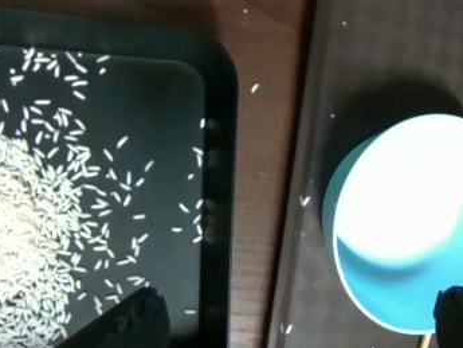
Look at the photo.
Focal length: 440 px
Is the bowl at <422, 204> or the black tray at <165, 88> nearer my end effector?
The black tray.

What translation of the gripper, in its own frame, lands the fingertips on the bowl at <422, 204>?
80 mm right, then 78 mm down, then 167 mm forward.

